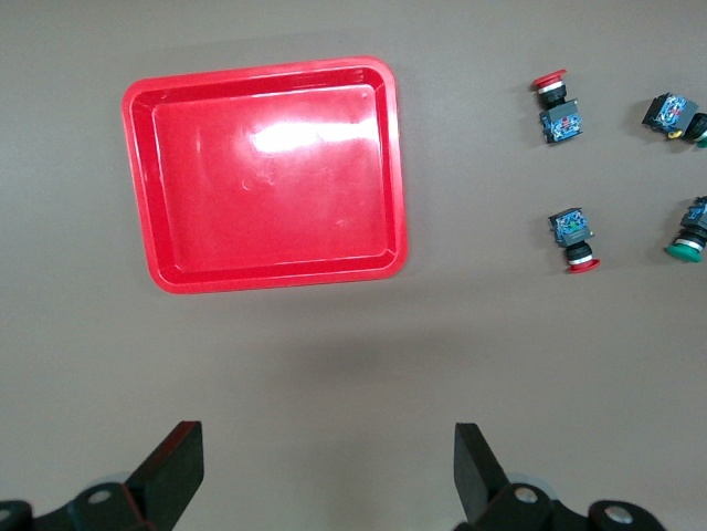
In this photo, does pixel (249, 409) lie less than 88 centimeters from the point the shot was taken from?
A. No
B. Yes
B.
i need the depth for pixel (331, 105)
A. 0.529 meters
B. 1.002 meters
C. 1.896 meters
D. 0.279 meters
A.
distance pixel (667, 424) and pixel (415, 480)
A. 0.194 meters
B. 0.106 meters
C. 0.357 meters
C.
